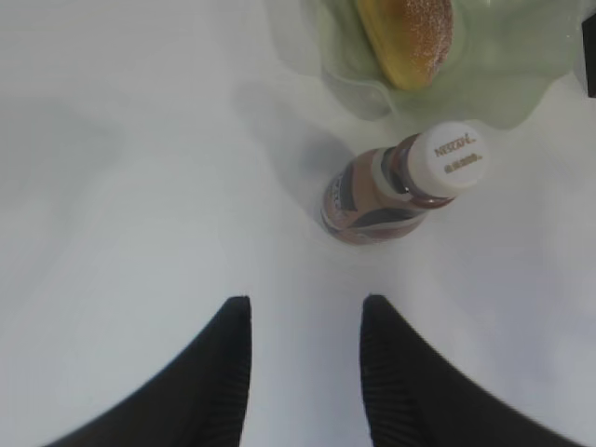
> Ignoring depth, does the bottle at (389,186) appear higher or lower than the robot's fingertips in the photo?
higher
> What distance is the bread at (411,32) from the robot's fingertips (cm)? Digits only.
26.6
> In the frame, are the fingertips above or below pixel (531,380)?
above
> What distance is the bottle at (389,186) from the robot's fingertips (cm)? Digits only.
13.0
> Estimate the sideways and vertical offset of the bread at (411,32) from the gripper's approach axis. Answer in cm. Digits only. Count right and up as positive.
[7.5, 7.2]
